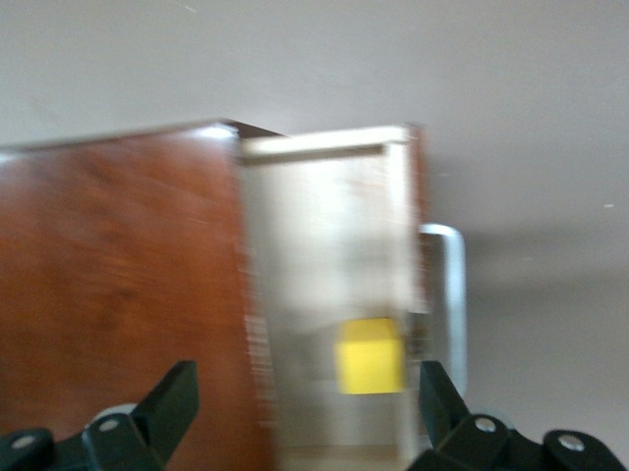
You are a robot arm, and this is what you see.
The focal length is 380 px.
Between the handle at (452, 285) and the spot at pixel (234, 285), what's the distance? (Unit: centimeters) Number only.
29.6

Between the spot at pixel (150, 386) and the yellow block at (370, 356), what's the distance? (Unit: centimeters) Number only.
17.8

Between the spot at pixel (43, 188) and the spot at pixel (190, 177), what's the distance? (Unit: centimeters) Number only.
11.6

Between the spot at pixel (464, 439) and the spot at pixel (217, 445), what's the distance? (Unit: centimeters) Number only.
27.1

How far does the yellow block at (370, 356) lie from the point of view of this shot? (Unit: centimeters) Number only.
28.8

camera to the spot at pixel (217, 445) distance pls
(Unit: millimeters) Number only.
311

